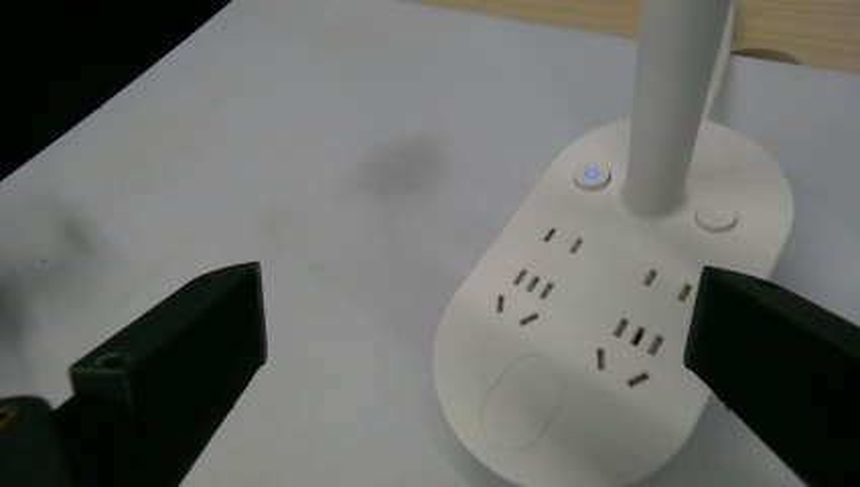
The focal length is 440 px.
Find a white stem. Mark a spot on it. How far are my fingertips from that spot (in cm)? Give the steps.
Where the fingertips would meet: at (464, 269), depth ≈ 11.2 cm
White stem: at (682, 23), depth ≈ 11.6 cm
Ahead = object depth - fingertip depth = 11.6 - 11.2 = 0.4 cm
Right of the fingertips ≈ 5.8 cm
Down from the fingertips ≈ -6.5 cm
Straight-line distance = √(ahead² + right² + down²) = √(0.4² + 5.8² + (-6.5)²) = 8.7 cm
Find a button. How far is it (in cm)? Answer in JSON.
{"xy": [593, 175], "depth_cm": 19.9}
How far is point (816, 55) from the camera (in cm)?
26.1
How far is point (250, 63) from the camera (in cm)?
43.3
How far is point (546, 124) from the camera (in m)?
0.266
